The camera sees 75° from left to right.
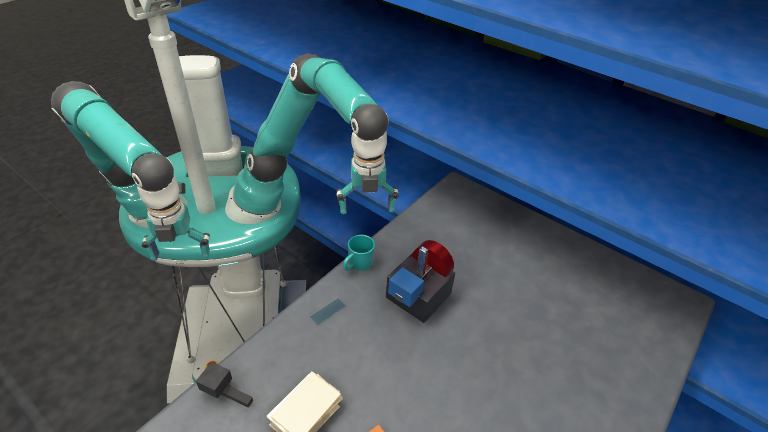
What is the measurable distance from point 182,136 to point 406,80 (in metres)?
0.804

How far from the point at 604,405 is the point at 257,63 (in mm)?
1530

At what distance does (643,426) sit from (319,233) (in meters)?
1.397

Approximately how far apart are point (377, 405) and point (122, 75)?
3671 mm

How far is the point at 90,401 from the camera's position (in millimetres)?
1939

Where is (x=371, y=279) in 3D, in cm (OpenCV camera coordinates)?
(-3.5, 17.9, 141.3)

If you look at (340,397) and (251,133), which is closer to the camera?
(340,397)

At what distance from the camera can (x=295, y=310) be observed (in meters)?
1.323

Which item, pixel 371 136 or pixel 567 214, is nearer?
pixel 371 136

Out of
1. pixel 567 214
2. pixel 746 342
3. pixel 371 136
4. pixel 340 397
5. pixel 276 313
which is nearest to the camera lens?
pixel 371 136

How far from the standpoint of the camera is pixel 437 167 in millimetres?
1981

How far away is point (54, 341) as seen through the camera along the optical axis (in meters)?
2.124

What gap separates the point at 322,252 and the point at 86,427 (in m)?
1.218

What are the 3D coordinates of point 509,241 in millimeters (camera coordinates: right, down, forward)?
(388, 79, 1550)

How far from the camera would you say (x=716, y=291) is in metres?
1.141

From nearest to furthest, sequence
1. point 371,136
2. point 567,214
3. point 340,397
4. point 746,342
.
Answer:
point 371,136
point 340,397
point 567,214
point 746,342

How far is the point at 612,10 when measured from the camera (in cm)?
123.7

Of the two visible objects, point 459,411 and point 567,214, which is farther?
point 567,214

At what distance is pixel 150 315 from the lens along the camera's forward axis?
2242mm

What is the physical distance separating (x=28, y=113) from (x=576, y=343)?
3727 mm

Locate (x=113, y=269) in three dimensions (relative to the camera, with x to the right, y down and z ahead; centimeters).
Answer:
(-130.9, 25.9, 242.7)

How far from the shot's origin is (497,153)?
4.790ft

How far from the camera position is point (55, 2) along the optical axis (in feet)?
15.849
